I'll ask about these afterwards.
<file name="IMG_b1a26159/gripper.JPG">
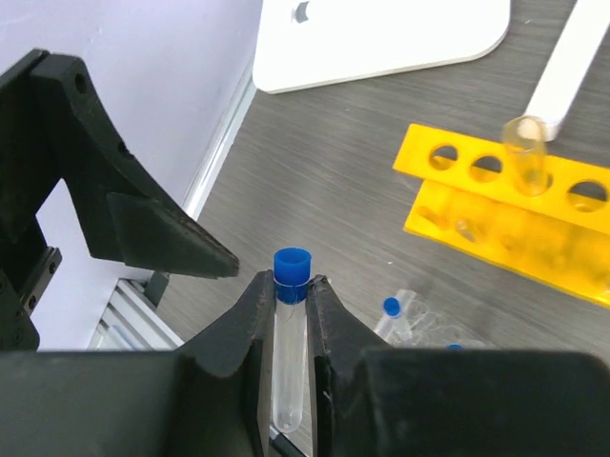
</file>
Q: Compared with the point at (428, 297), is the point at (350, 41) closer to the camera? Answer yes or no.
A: no
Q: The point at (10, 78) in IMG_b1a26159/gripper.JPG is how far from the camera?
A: 138 mm
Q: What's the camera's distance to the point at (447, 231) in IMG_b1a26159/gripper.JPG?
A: 372 mm
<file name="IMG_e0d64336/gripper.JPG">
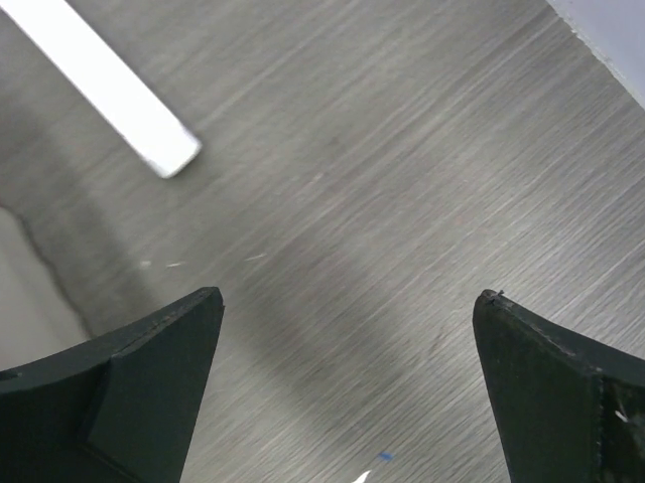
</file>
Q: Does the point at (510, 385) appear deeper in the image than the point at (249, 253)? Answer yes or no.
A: no
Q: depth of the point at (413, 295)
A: 250 mm
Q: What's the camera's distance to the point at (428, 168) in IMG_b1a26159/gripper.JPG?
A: 313 mm
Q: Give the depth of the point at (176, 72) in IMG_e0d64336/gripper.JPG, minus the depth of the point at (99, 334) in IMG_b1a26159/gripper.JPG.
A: -352 mm
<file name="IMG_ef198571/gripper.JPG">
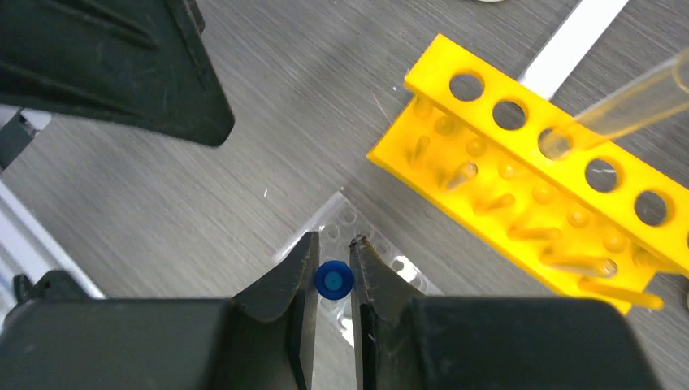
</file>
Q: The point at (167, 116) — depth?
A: 98 mm
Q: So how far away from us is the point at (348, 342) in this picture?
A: 288 mm
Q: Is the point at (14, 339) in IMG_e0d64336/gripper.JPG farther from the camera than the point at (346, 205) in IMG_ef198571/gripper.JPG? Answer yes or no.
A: no
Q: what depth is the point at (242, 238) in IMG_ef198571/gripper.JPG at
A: 315 mm
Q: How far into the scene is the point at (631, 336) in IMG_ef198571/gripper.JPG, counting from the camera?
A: 32 mm
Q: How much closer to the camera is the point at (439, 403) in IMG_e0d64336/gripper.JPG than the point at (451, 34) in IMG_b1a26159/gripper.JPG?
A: 167 mm
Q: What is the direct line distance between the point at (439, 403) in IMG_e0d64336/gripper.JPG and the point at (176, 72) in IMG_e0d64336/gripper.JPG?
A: 252 mm
